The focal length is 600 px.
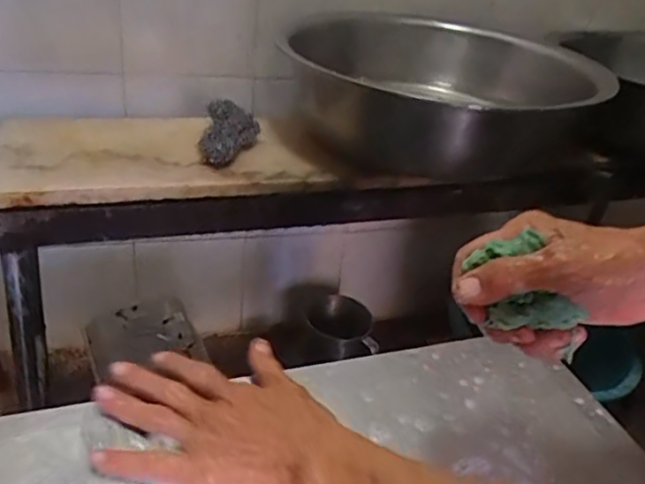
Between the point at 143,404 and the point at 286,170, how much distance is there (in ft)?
1.183

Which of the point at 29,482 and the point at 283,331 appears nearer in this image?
the point at 29,482

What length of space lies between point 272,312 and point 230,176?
0.600 meters

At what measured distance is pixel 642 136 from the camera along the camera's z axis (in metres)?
0.841

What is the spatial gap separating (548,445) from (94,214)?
46.4 cm

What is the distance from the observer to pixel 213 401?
1.332 ft

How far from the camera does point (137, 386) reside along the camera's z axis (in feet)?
1.359

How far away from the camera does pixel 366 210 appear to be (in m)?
0.738

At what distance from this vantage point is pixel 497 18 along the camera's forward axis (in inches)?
40.13

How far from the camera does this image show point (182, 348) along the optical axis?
2.943 feet

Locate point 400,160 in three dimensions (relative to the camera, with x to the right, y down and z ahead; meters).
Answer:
(0.096, -0.100, 0.733)

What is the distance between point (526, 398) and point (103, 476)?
316mm

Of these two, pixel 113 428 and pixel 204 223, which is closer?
pixel 113 428

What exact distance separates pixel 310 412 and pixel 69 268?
820 mm

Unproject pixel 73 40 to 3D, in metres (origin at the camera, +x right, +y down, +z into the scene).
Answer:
(-0.333, -0.270, 0.801)

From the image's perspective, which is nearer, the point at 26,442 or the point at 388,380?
the point at 26,442

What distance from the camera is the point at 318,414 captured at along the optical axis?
1.232ft

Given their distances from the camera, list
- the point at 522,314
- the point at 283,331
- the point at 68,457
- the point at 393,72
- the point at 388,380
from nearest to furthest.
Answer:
the point at 522,314
the point at 68,457
the point at 388,380
the point at 393,72
the point at 283,331

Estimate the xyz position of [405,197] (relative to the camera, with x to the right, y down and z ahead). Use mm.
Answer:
(104, -56, 754)

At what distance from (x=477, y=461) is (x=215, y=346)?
2.766 feet

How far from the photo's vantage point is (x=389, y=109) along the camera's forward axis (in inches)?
30.00

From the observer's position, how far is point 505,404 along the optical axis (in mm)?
466

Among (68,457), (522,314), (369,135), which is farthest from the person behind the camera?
(369,135)
